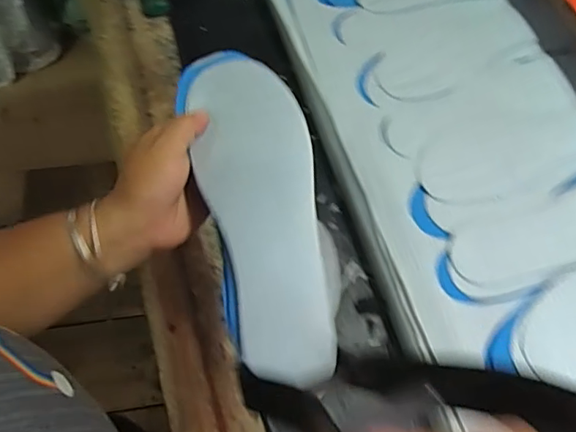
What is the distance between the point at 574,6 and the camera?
23.61 inches

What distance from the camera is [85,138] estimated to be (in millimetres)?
1716

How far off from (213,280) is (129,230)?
0.161 m

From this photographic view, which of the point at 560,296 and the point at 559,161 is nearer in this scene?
the point at 560,296

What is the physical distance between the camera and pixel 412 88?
0.617 m

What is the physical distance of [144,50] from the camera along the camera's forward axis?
64.6cm

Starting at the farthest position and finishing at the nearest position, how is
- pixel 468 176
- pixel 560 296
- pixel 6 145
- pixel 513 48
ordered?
pixel 6 145 > pixel 513 48 > pixel 468 176 > pixel 560 296

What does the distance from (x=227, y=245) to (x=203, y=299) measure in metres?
0.162

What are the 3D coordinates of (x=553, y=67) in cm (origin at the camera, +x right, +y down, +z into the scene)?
(31.5, -17.6, 63.8)

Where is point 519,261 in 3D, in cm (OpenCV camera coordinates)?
(22.4, 4.4, 52.0)

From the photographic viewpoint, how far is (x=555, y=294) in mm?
506

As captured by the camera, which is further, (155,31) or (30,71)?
(30,71)

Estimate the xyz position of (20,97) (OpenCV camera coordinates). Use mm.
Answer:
(-878, -387, 1717)

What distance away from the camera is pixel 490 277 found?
51.4cm

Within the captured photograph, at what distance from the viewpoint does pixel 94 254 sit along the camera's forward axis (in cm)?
38.7

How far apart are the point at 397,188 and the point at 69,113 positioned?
1473mm

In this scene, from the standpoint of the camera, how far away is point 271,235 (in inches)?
14.95

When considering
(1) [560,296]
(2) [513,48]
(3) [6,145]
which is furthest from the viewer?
(3) [6,145]

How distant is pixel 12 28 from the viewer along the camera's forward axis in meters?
1.595

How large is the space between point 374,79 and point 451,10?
150 mm

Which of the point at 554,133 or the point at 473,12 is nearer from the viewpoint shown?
the point at 554,133

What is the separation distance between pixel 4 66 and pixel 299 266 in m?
1.670
